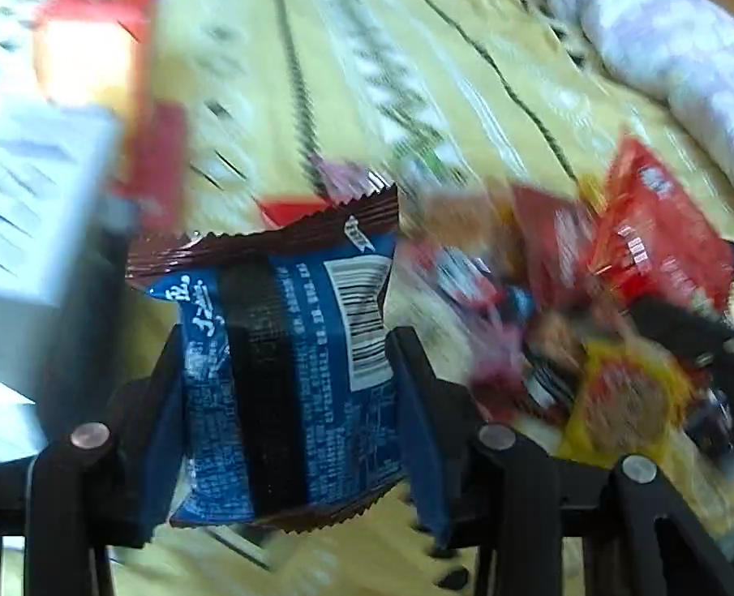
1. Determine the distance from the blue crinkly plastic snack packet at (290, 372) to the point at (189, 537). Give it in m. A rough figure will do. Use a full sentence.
The distance of the blue crinkly plastic snack packet at (290, 372) from the point at (189, 537) is about 0.15 m.
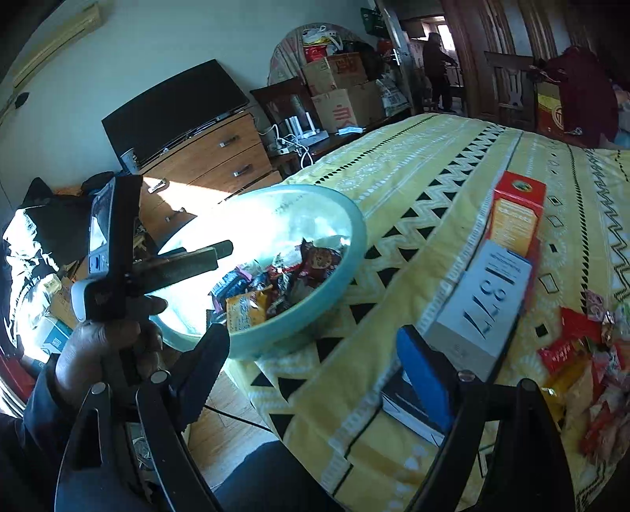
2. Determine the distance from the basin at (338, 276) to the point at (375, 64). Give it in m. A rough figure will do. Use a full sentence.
The distance of the basin at (338, 276) from the point at (375, 64) is about 2.12 m.
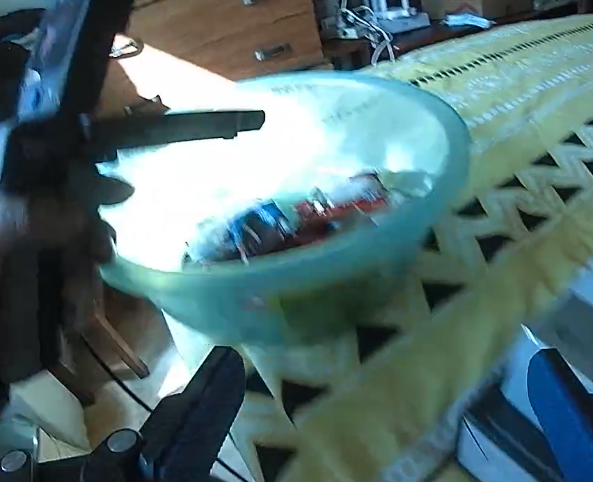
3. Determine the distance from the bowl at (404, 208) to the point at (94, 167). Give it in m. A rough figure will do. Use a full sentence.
The distance of the bowl at (404, 208) from the point at (94, 167) is about 0.17 m.
